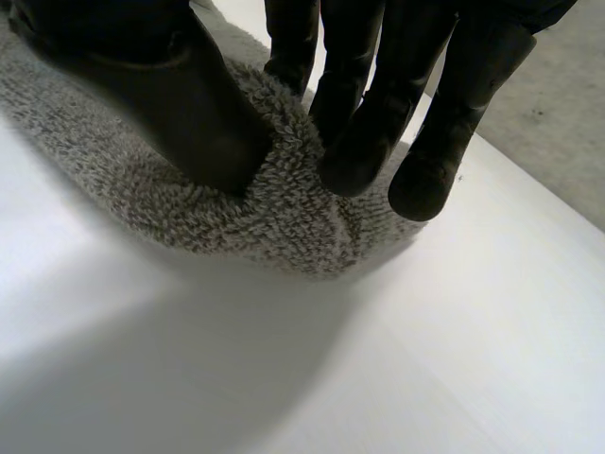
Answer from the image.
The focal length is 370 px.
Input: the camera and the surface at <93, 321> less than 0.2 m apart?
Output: yes
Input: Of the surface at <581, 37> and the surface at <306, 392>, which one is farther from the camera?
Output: the surface at <581, 37>
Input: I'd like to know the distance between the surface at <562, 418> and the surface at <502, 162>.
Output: about 0.447 m
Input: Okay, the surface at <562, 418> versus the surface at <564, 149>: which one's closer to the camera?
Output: the surface at <562, 418>
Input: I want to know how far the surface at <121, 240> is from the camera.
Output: about 0.137 m
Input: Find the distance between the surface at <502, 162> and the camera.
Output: about 0.557 m
